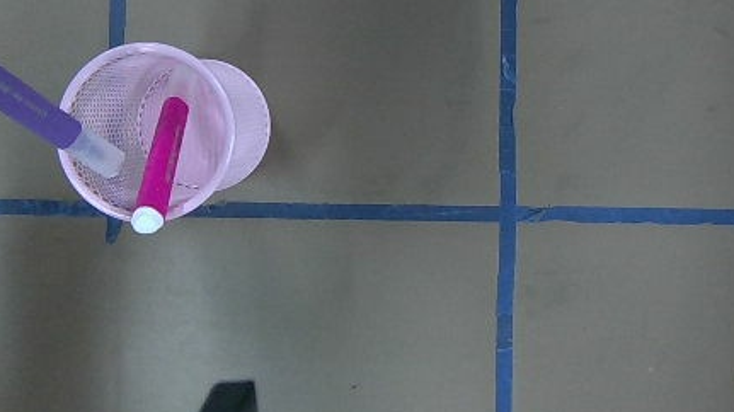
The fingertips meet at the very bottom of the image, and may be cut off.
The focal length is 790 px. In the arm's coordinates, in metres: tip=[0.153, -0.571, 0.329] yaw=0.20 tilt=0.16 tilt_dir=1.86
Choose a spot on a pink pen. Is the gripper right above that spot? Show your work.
Pink pen: at (152, 201)
Where the gripper would land: (465, 230)
Offset right in the image ≈ -0.153 m
Offset up in the image ≈ 0.028 m
Image right, in the arm's axes = (cos(yaw), sin(yaw)) = (cos(0.20), sin(0.20)) = (0.980, 0.199)
Image up, in the arm's axes = (-sin(yaw), cos(yaw)) = (-0.199, 0.980)
Move = offset right × image right + offset up × image up = -0.153 × (0.980, 0.199) + 0.028 × (-0.199, 0.980) = (-0.156, -0.003) m
New position = tip + move = (0.153, -0.571) + (-0.156, -0.003) = (-0.003, -0.574) m
Distance to move = √((-0.156)² + (-0.003)²) = 0.156 m
Lined up (within 0.02 m)? 0.156 ≥ 0.02, so no
